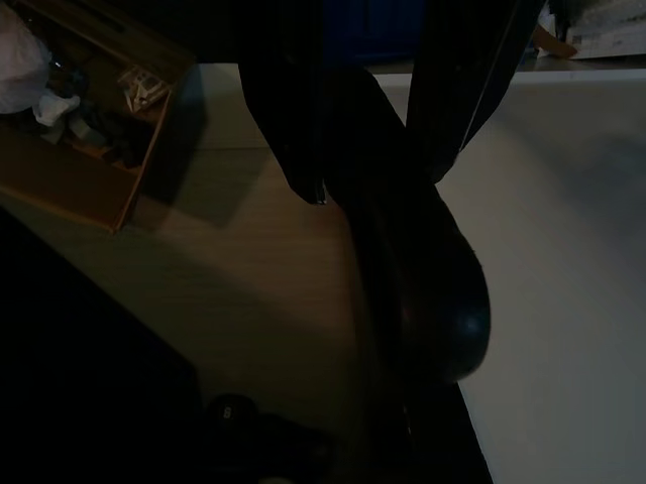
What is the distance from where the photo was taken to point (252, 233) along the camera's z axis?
2.793 ft

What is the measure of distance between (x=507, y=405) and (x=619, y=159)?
0.354m

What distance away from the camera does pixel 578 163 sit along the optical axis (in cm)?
42.2

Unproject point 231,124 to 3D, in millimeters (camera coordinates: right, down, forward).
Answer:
(-162, -219, 722)

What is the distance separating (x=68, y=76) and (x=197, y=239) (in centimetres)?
36.9

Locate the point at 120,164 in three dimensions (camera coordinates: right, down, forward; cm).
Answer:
(-35.4, -14.4, 70.7)

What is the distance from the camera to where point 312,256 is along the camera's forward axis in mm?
885

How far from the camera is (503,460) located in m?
0.196

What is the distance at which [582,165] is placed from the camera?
1.378 feet

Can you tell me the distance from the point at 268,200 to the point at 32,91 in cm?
40.7

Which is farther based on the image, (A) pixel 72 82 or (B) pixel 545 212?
(A) pixel 72 82

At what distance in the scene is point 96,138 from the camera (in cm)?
62.7

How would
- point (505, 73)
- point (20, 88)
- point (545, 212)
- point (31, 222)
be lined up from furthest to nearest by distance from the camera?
point (31, 222)
point (20, 88)
point (545, 212)
point (505, 73)

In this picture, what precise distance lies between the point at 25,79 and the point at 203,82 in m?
0.246

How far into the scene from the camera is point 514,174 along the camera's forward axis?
40.4 cm

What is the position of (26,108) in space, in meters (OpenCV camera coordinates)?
(-0.417, -0.195, 0.567)

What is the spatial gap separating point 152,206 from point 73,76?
0.890 ft

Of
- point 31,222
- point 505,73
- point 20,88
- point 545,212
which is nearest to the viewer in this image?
point 505,73

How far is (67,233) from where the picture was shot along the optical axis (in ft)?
2.712

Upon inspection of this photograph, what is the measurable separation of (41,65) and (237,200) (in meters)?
0.374

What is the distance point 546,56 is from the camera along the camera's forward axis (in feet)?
2.167

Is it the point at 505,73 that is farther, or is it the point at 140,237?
the point at 140,237
